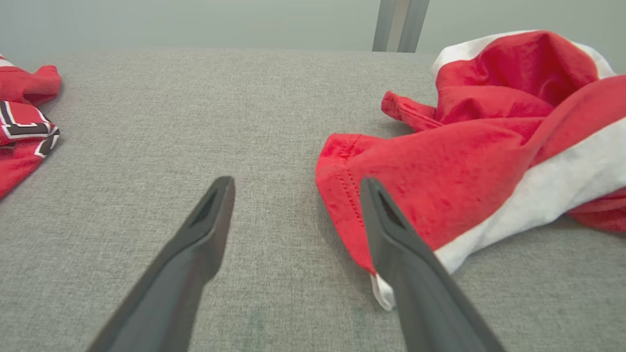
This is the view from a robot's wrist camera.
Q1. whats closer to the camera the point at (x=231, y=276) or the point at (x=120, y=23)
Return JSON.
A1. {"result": "point at (x=231, y=276)"}

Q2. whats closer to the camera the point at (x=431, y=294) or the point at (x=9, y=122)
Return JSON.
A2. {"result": "point at (x=431, y=294)"}

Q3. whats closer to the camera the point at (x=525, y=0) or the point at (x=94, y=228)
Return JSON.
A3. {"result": "point at (x=94, y=228)"}

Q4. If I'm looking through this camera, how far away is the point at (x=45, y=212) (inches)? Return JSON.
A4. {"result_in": 6.9}

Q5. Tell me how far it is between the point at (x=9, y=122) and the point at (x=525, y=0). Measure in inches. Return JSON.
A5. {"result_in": 33.3}

